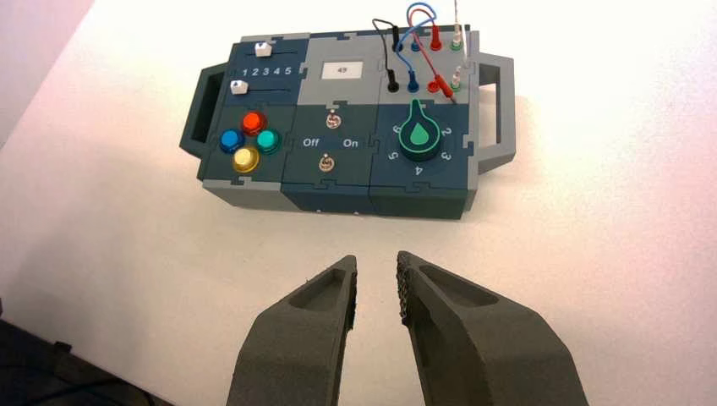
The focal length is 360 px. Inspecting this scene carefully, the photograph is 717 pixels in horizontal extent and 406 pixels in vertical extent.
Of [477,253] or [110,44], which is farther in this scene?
[110,44]

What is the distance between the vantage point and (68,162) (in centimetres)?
58.8

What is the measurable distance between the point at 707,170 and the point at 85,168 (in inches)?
33.63

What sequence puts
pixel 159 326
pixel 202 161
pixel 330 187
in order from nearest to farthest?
pixel 330 187 < pixel 202 161 < pixel 159 326

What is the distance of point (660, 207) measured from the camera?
401mm

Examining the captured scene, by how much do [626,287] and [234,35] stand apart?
25.93 inches

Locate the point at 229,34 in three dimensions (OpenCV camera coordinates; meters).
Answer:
(-0.216, -0.283, 0.607)

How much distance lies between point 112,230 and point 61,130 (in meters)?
0.236

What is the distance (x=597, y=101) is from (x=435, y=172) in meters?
0.256

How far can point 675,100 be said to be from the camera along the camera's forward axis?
43.4 centimetres

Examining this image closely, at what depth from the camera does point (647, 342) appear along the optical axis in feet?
1.199

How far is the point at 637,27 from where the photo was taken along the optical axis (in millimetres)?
471

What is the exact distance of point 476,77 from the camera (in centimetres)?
39.8

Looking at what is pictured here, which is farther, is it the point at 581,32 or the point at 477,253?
the point at 581,32

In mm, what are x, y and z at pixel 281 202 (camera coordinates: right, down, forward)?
(-93, 2, 446)

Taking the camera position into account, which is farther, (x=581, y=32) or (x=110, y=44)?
(x=110, y=44)

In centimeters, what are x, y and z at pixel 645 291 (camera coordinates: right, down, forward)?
(30.7, 9.6, 37.9)

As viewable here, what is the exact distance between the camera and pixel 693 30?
1.496 ft

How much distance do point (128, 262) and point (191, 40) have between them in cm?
38.6

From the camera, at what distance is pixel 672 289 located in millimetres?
375

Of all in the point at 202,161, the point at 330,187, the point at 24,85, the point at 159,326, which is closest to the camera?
the point at 330,187

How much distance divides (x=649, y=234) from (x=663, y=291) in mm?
61

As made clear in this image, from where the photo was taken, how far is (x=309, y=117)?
1.386 ft
